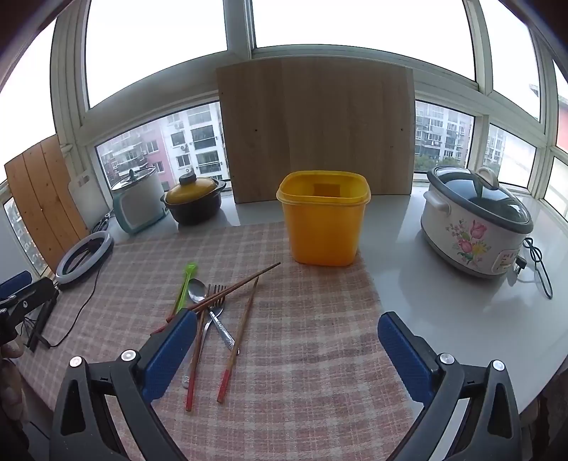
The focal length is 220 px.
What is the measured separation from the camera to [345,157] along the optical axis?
0.556m

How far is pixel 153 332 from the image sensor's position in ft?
0.923

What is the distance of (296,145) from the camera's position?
0.540 meters

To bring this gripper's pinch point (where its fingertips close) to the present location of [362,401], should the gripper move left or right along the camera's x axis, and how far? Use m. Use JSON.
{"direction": "right", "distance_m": 0.092}

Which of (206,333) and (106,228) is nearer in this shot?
(206,333)

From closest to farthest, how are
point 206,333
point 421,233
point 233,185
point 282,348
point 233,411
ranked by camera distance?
point 233,411
point 282,348
point 206,333
point 421,233
point 233,185

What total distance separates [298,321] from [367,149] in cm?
49.4

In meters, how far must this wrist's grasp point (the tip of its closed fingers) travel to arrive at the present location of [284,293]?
0.228

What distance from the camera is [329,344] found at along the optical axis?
0.272 m

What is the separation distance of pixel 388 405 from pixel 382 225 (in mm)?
398

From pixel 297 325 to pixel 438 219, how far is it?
323mm

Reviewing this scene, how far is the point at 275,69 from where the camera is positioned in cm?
42.5

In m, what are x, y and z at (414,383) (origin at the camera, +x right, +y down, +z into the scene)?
(0.052, 0.055, 0.063)

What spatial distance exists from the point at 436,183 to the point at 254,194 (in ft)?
1.553

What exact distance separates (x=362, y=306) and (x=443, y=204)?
23.1 cm

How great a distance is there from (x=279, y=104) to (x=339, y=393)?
0.612 m

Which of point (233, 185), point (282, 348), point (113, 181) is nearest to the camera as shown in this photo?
point (282, 348)

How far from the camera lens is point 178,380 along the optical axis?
0.773ft

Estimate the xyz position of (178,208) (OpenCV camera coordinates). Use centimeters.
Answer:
(-27.3, -9.5, 50.4)

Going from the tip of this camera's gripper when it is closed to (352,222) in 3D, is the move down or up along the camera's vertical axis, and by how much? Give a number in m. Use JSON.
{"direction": "up", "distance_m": 0.072}

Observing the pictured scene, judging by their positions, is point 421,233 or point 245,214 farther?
point 245,214

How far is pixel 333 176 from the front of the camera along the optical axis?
0.382 m

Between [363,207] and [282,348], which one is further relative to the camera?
[363,207]

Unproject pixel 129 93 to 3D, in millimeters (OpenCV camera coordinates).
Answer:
(-502, -491, 432)

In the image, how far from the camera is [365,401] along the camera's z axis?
200mm

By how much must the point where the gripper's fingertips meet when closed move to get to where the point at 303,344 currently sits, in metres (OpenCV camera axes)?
(0.023, 0.099, 0.147)

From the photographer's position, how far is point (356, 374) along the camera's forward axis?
231 millimetres
